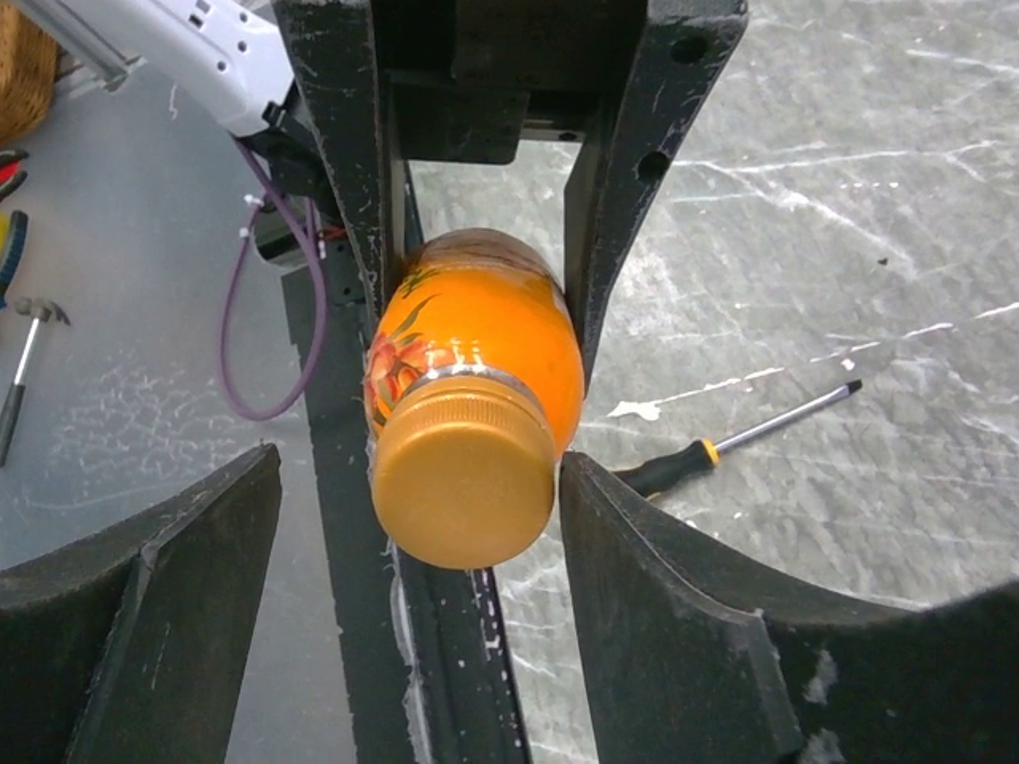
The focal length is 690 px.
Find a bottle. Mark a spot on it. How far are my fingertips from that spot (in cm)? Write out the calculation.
Where the fingertips would meet: at (415, 465), depth ≈ 14.9 cm
Bottle: at (473, 373), depth ≈ 16.2 cm
Ahead = object depth - fingertip depth = 16.2 - 14.9 = 1.3 cm
Right of the fingertips ≈ 1.3 cm
Down from the fingertips ≈ -2.0 cm
Total distance = √(ahead² + right² + down²) = √(1.3² + 1.3² + (-2.0)²) = 2.7 cm
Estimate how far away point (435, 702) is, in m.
0.461
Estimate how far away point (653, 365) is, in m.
0.475
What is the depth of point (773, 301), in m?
0.460
